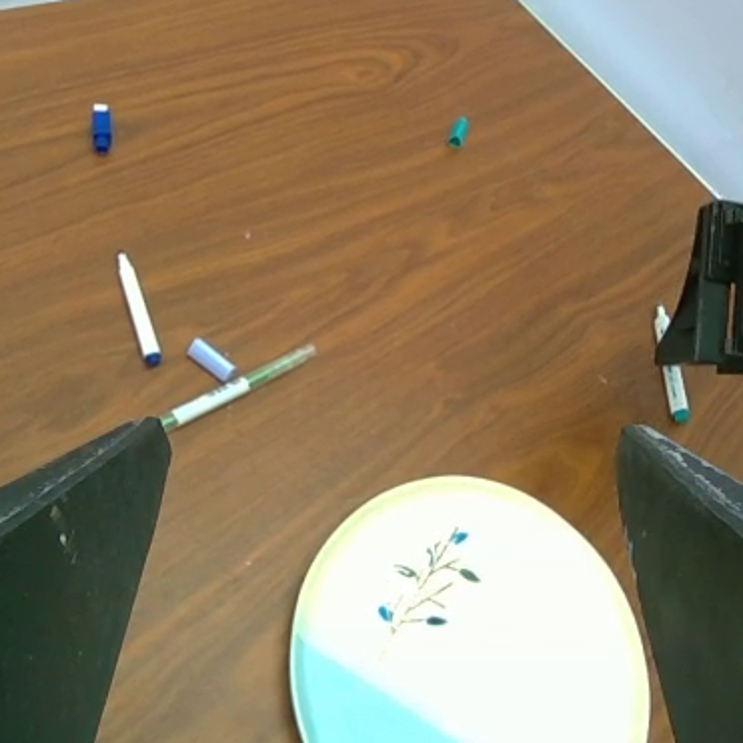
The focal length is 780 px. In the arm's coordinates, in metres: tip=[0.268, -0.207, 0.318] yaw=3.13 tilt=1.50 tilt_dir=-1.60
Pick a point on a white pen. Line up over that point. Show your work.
White pen: pixel (145, 331)
Spot straight below the gripper: (219, 727)
Gap right in the picture ≈ -0.079 m
Gap up in the picture ≈ 0.212 m
Picture right, in the arm's axes = (cos(yaw), sin(yaw)) = (cos(3.13), sin(3.13)) = (-1.000, 0.012)
Picture up, in the arm's axes = (-sin(yaw), cos(yaw)) = (-0.012, -1.000)
Move = gap right × picture right + gap up × picture up = -0.079 × (-1.000, 0.012) + 0.212 × (-0.012, -1.000) = (0.076, -0.213) m
Target = tip + move = (0.268, -0.207) + (0.076, -0.213) = (0.344, -0.420) m
Distance to move = √(0.076² + (-0.213)²) = 0.226 m
Lined up to begin with (within 0.02 m)? 0.226 ≥ 0.02, so no
